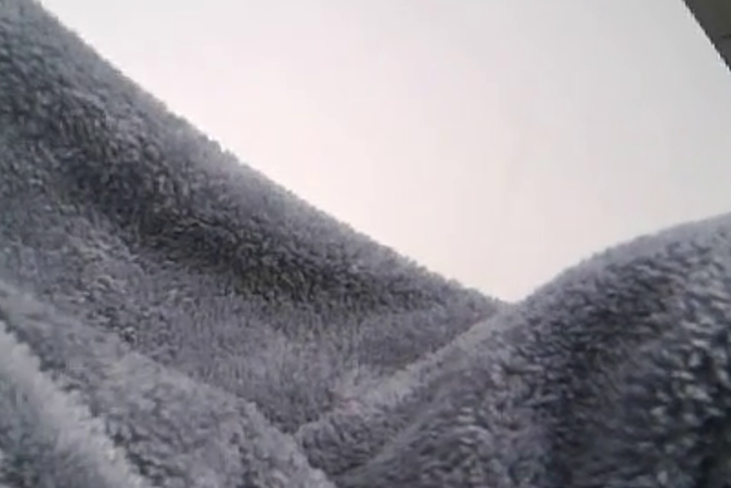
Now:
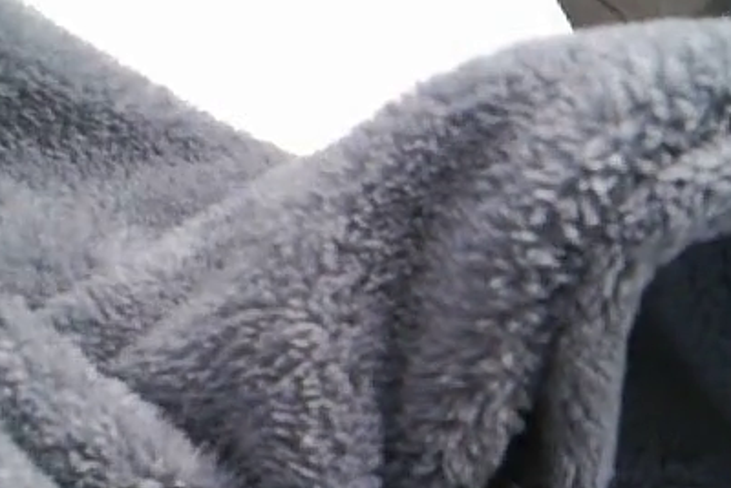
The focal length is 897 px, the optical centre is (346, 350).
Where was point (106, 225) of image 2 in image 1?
[342, 365]
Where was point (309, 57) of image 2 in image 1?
[507, 197]
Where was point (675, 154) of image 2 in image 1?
out of view
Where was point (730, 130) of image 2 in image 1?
out of view
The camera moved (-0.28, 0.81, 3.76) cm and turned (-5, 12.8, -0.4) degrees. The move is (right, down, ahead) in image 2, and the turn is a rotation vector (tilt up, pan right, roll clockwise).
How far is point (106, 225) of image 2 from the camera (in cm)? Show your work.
In image 1: (342, 365)
Lens distortion: small
With the camera's turn undone = (342, 365) rotated by (5, -12.8, 0.4) degrees = (138, 285)
Parallax in y = 285 − 225 = 60 px
Pixels from centre = 285 − 350 = -65 px
Depth = (focal length × move down − pixels from centre × move ahead) / parallax = (897 × 0.81 − (-65) × 3.76) / 60 = (726.57 − (-244.4)) / 60 = 970.97 / 60 = 16.2 cm
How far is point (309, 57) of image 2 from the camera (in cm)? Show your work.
In image 1: (507, 197)
Lens distortion: small
With the camera's turn undone = (507, 197) rotated by (5, -12.8, 0.4) degrees = (307, 118)
Parallax in y = 118 − 57 = 61 px
Pixels from centre = 118 − 350 = -232 px
Depth = (focal length × move down − pixels from centre × move ahead) / parallax = (897 × 0.81 − (-232) × 3.76) / 61 = (726.57 − (-872.32)) / 61 = 1598.89 / 61 = 26.2 cm
